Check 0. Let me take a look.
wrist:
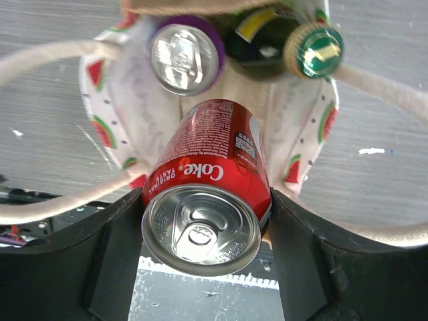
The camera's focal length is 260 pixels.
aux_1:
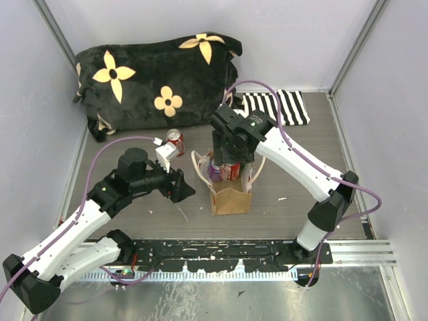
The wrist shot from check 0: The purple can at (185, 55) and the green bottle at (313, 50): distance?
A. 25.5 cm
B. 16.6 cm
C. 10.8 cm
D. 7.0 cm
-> C. 10.8 cm
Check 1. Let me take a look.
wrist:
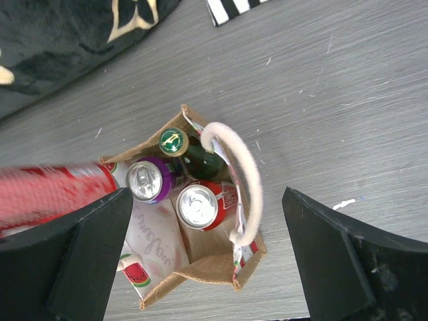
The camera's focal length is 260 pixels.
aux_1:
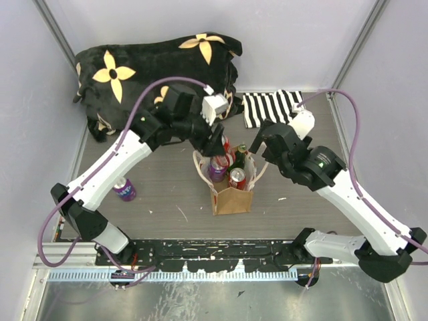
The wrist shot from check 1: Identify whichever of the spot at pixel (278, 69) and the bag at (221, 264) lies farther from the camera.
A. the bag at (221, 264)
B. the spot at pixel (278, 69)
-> B. the spot at pixel (278, 69)
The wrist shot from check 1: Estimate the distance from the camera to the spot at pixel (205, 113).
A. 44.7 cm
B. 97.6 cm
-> A. 44.7 cm
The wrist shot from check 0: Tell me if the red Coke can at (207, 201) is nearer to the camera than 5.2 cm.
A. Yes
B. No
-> B. No
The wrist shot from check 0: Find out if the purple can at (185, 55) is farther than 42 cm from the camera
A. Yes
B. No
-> B. No
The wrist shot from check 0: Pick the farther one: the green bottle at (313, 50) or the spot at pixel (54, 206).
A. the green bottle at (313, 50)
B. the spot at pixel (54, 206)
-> B. the spot at pixel (54, 206)
